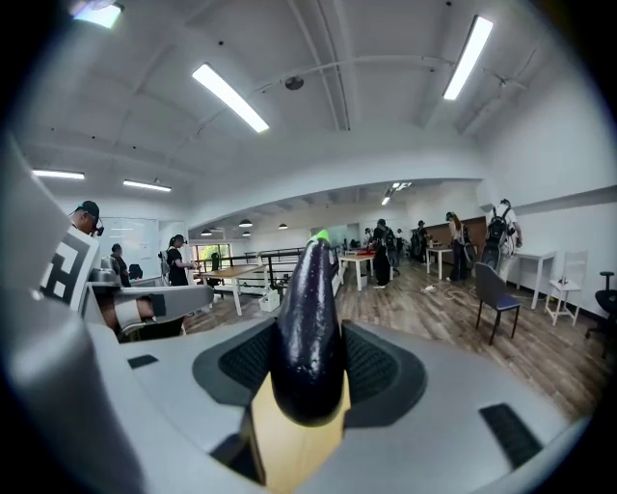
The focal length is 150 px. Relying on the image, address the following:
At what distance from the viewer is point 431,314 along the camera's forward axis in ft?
5.439

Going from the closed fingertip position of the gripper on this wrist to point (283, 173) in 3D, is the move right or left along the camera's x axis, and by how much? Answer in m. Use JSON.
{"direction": "left", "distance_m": 0.605}

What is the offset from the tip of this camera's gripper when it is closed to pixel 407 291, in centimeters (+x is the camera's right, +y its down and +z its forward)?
(199.0, 84.2, 251.5)

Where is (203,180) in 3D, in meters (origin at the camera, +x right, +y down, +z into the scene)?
(-3.432, -2.164, 3.783)

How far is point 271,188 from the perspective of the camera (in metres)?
3.111

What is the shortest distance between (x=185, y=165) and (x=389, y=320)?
577.0 centimetres

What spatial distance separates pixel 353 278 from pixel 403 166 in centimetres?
316.8

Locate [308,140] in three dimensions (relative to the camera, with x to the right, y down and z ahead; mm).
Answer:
(-72, -2402, 2792)

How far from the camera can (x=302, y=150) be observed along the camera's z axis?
2852 mm

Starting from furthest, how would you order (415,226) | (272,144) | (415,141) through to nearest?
(415,226), (272,144), (415,141)

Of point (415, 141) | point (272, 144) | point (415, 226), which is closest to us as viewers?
point (415, 141)

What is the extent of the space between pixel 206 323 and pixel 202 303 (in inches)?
111.45

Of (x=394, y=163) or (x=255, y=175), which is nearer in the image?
(x=394, y=163)

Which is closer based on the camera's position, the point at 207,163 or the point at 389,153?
the point at 389,153

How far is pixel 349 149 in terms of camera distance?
2.572 m

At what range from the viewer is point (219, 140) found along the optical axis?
8.344ft

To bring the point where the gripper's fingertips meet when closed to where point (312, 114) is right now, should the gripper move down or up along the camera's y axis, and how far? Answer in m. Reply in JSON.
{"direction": "up", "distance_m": 2.638}

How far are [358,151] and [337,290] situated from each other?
303.3cm

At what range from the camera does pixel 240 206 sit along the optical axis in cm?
336.7

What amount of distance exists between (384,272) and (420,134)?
10.207 ft

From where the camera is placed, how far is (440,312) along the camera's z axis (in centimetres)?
164.0

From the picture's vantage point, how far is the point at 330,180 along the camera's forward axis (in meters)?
2.724

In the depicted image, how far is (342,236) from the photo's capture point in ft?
18.550

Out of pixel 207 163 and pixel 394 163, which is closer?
pixel 394 163

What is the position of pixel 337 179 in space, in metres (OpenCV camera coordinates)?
(0.524, -1.351, 2.680)

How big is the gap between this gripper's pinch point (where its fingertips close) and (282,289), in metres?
2.972

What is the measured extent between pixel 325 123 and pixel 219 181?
3220 mm
